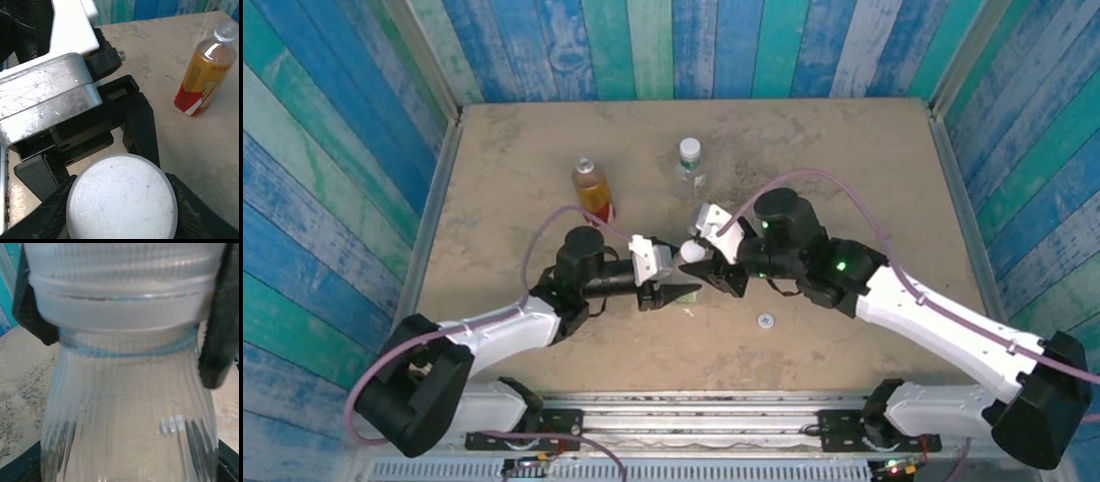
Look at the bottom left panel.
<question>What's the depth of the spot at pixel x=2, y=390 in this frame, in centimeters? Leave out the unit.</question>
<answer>43.4</answer>
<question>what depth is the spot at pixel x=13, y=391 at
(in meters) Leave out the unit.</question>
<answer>0.423</answer>
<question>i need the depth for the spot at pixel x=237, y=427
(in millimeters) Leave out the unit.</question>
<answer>273</answer>
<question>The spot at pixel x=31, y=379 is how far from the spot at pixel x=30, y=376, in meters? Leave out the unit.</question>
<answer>0.014</answer>
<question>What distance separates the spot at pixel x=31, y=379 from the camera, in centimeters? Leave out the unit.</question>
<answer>45.0</answer>
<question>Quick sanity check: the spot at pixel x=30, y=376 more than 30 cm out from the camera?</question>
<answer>Yes</answer>
